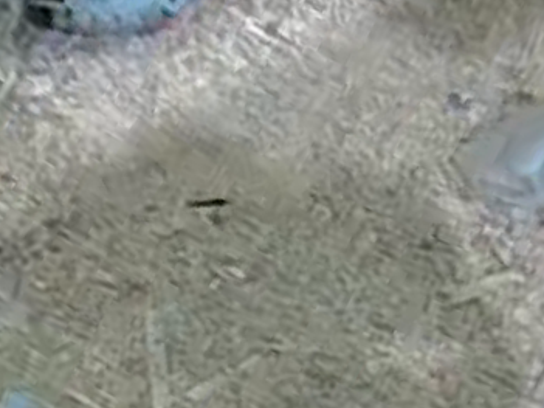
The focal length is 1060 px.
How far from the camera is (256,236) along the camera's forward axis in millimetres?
1041

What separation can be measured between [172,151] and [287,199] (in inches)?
5.09

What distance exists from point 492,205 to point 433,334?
17.7cm

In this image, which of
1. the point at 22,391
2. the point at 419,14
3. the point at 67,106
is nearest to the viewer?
the point at 22,391

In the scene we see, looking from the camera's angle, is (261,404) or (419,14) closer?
(261,404)

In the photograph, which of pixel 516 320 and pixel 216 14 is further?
pixel 216 14

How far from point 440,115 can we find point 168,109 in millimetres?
296

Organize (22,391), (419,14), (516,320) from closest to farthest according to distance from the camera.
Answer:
(22,391)
(516,320)
(419,14)

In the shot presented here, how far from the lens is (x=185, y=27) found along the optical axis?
1.190m

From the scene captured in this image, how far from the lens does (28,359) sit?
93.1 centimetres

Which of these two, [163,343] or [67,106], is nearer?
[163,343]

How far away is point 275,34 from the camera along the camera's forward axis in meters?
1.210

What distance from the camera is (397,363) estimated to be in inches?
37.90

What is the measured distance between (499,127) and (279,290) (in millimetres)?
329

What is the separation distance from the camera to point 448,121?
3.852ft

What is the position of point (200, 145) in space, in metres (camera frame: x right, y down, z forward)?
(-0.075, -0.061, 1.113)

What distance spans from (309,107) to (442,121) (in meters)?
0.144

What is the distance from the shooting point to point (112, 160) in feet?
3.516

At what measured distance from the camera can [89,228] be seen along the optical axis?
1.025 metres

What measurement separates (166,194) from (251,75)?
0.202 meters

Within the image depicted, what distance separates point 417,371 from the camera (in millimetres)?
958

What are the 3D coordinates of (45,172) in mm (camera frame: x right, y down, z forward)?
(-225, -31, 1050)

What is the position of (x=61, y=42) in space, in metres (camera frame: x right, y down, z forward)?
(-0.231, -0.177, 1.166)
